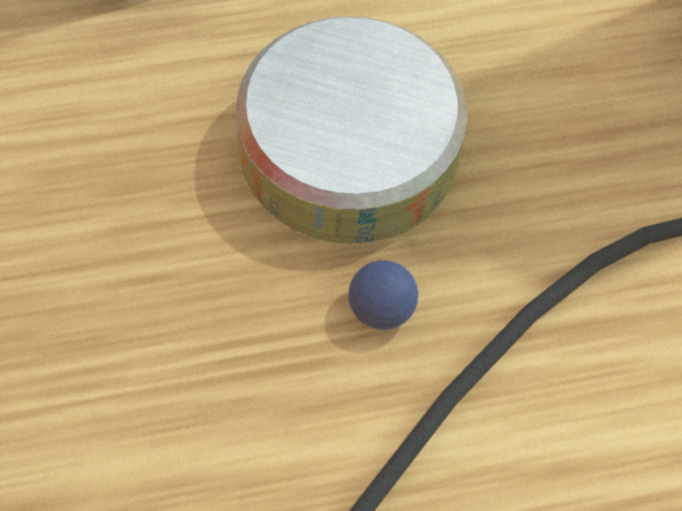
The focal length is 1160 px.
Is it the surface at (551, 93) or the ball @ (383, 295) that's farther from the camera? Format: JSON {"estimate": "surface at (551, 93)"}
I need to know: is the can @ (350, 129) over 80 centimeters from the camera? Format: JSON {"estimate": false}
What depth would a depth sensor at the camera report for the surface at (104, 401), in centimeters? Format: JSON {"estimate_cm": 40.3}
Can you tell how far the surface at (533, 179) is from the camera, in centimeters? Format: JSON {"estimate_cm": 44.9}
What's the distance to the surface at (437, 399) from the camera position, in centimeters? Format: JSON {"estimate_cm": 40.1}
